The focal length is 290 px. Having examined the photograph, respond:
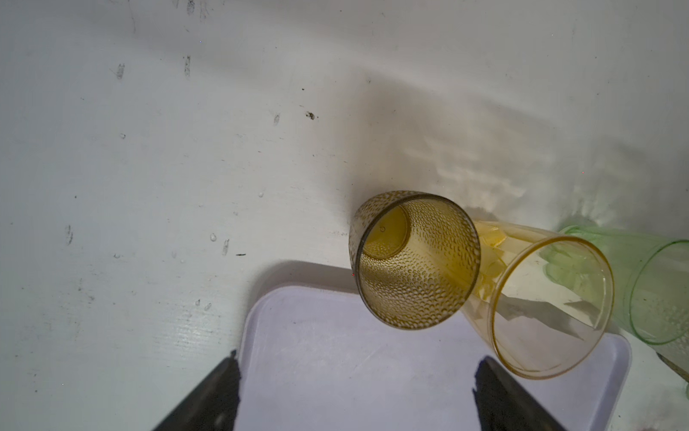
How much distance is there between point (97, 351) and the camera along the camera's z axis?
0.218 m

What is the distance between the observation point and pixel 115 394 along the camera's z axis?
0.227 meters

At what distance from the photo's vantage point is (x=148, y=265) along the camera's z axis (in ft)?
0.693

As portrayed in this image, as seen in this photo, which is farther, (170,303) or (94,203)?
(170,303)

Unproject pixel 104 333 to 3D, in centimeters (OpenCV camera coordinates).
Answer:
(-17.1, 7.9, 21.7)

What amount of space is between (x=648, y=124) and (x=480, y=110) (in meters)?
0.173

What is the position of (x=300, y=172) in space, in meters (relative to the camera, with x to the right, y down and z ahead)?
(-0.032, -0.030, 0.213)

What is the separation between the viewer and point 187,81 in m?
0.192

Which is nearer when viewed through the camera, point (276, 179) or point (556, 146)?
point (276, 179)

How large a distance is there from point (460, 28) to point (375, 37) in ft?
0.218

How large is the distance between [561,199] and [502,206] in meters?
0.060

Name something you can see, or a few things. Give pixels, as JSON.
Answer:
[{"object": "amber smooth-walled tumbler", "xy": [552, 307]}]

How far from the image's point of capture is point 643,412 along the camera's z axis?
0.326 meters

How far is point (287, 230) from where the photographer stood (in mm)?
221

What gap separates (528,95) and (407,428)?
294mm

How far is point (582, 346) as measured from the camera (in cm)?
18.3

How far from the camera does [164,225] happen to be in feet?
0.680
